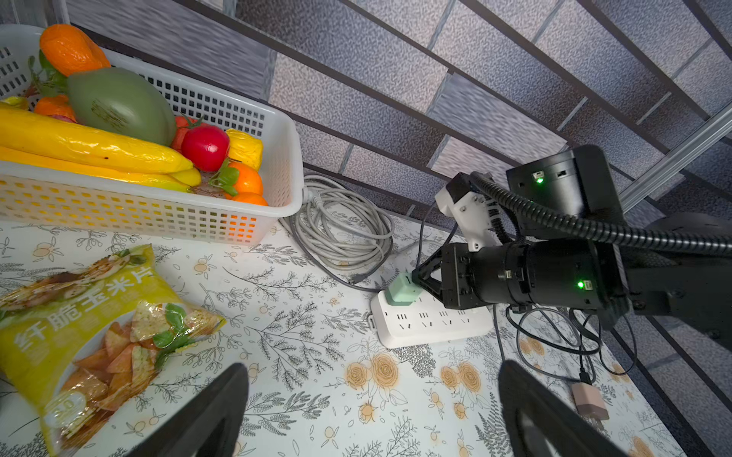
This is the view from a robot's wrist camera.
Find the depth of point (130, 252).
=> 27.4 cm
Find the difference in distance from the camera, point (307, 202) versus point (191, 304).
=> 20.1 cm
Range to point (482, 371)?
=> 41.1 cm
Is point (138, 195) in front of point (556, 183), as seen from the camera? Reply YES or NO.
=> NO
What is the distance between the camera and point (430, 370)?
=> 37.1 cm
